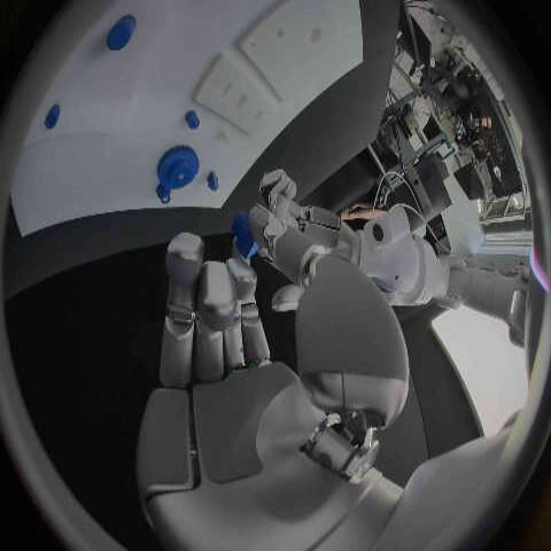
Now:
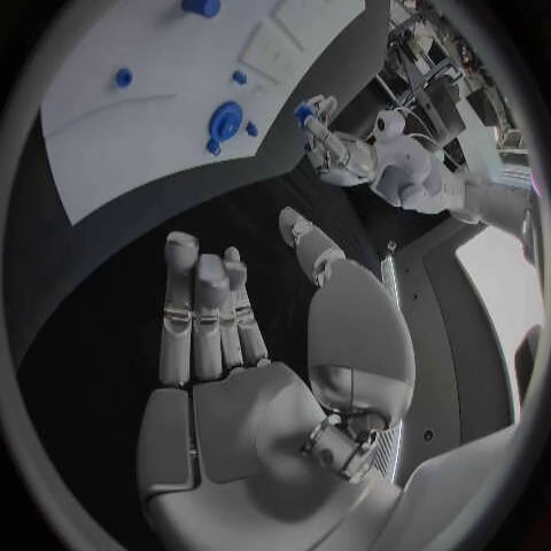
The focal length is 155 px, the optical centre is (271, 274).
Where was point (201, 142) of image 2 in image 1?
[149, 186]
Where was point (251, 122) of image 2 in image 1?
[214, 173]
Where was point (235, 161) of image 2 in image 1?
[196, 211]
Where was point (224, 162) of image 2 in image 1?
[180, 209]
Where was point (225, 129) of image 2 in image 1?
[174, 176]
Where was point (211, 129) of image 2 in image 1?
[160, 173]
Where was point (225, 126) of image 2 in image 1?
[175, 173]
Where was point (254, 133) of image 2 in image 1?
[214, 187]
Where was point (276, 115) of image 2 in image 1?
[244, 171]
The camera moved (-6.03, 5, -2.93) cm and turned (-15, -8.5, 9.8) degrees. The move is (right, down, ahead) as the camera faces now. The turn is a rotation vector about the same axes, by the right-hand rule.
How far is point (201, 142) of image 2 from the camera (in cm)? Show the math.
Same point in image 1: (149, 186)
Lens distortion: too large to triangulate
Depth ≈ 19.7 cm
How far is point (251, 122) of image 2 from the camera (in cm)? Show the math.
Same point in image 1: (214, 173)
Lens distortion: too large to triangulate
Depth ≈ 23.9 cm
